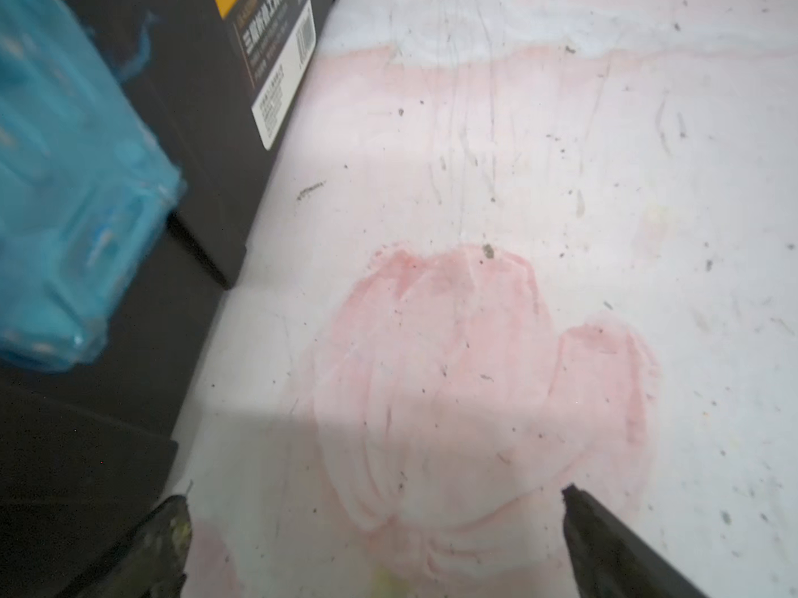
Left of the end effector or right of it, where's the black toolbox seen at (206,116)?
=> left
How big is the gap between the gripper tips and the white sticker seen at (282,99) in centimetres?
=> 15.9 centimeters
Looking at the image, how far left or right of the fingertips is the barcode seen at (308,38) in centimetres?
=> 3.5 centimeters left
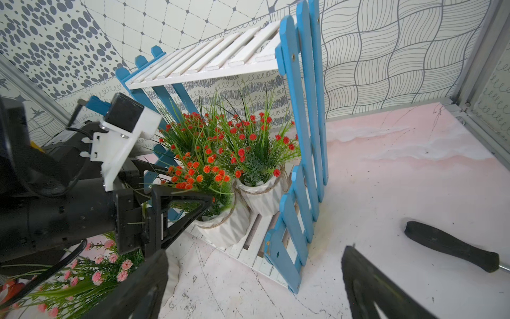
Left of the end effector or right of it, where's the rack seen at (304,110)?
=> right
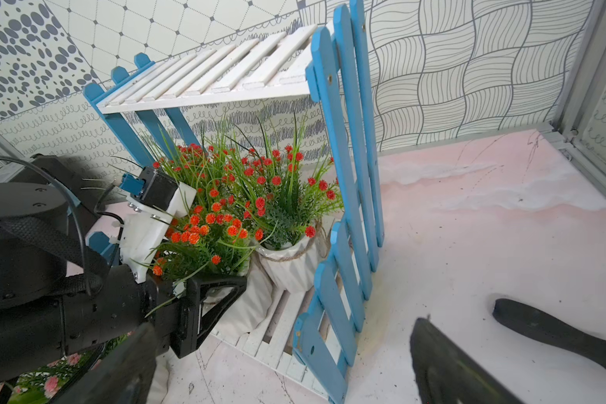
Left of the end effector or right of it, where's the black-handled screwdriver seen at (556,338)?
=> right
